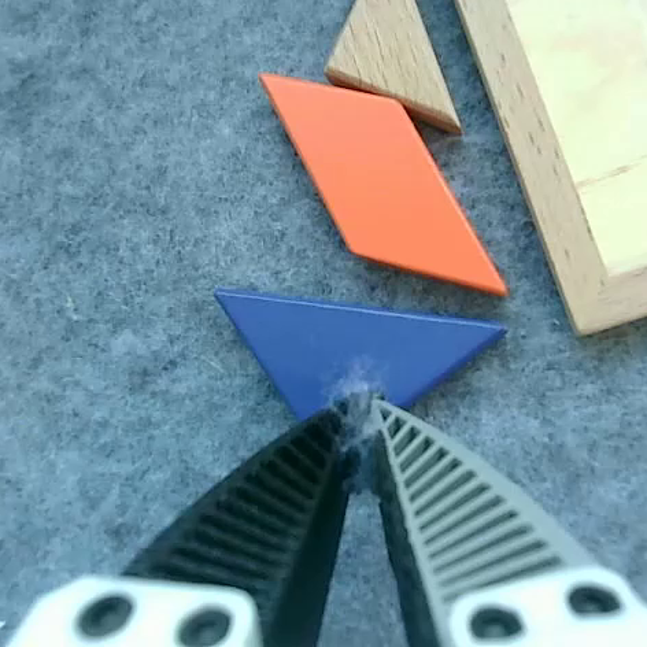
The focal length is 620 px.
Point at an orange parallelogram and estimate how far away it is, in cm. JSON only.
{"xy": [391, 202], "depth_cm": 13.4}
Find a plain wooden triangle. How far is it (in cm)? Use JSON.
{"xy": [381, 56], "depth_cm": 13.8}
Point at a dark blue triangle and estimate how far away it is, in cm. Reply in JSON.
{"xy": [324, 351], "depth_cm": 13.4}
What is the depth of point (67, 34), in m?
0.17
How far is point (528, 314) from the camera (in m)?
0.14
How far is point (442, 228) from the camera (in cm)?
13.2
